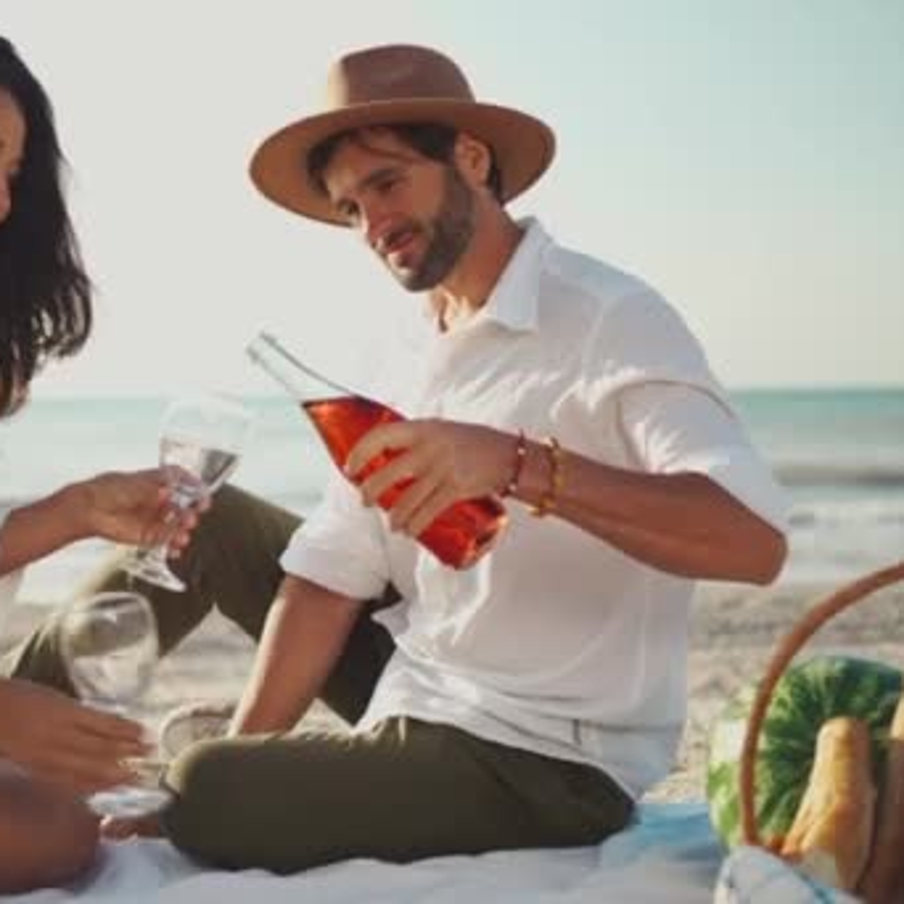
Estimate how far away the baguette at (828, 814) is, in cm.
344.1
